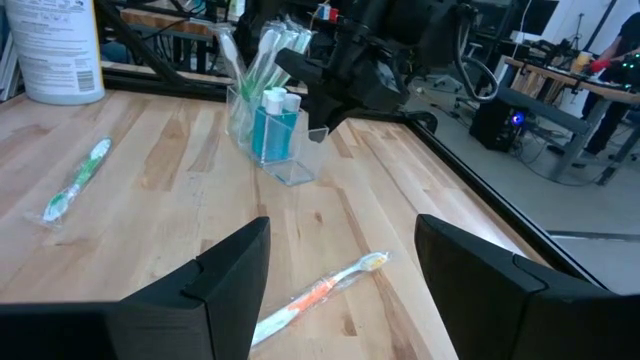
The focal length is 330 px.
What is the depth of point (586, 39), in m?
3.313
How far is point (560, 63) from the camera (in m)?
3.212
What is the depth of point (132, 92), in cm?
61.7
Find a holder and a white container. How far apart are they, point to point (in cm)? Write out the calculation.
Holder: at (285, 148), depth: about 47.8 cm
White container: at (54, 30), depth: about 46.1 cm
Difference in the image plane: about 36.9 cm
Depth difference = 47.8 - 46.1 = 1.7 cm
Straight-line distance = sqrt(difference in the image plane^2 + depth difference^2) = sqrt(36.9^2 + 1.7^2) = 36.9 cm
